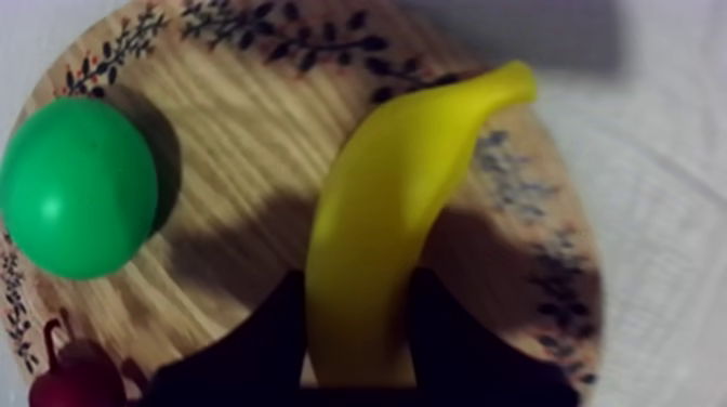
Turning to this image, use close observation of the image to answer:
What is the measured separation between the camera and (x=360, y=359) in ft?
0.405

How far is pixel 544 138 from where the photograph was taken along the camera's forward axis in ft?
0.411

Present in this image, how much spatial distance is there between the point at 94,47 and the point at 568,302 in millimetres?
211

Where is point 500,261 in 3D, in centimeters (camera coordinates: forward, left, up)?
(13.8, -4.2, -1.9)

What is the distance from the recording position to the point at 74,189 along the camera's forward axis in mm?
100

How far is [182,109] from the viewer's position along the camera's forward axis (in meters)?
0.142

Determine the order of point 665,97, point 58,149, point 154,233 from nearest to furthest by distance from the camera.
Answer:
point 58,149 → point 665,97 → point 154,233

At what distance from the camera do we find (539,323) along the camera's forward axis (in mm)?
140

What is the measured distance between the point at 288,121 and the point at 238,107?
0.019 metres

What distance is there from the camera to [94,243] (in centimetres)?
10.8

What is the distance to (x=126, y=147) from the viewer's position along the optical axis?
115 mm

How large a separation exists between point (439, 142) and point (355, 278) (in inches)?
1.80

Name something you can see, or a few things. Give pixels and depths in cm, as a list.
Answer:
- pear (77, 186): 10.0 cm
- wooden board (243, 141): 14.3 cm
- banana (402, 195): 11.8 cm

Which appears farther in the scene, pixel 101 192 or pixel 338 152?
pixel 338 152

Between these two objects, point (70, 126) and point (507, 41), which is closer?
point (70, 126)

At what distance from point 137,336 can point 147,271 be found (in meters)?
0.036

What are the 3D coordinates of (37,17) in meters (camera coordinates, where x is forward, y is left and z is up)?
(0.144, 0.169, 0.093)

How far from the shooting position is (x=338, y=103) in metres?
0.134
